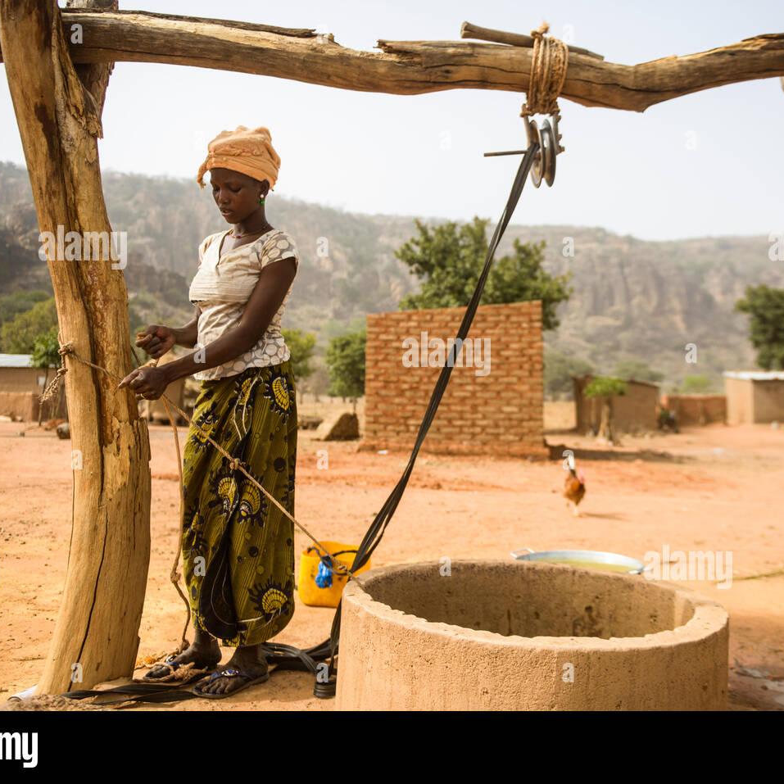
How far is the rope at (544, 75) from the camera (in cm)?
269.5
